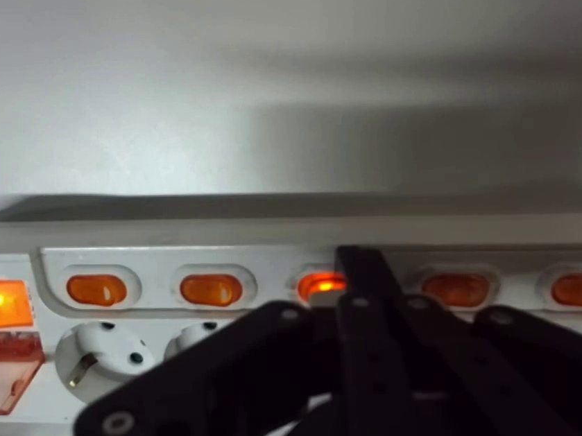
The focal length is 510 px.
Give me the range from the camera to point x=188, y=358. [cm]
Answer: 10.2 cm or so.
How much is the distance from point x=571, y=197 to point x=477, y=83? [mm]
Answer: They're about 57 mm apart.
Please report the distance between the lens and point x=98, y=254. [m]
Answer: Estimated at 0.173 m.
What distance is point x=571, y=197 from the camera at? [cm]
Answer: Point x=571, y=197 sits about 19.6 cm away.
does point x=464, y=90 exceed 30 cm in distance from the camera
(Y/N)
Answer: N.
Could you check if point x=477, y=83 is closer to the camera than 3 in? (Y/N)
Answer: N.
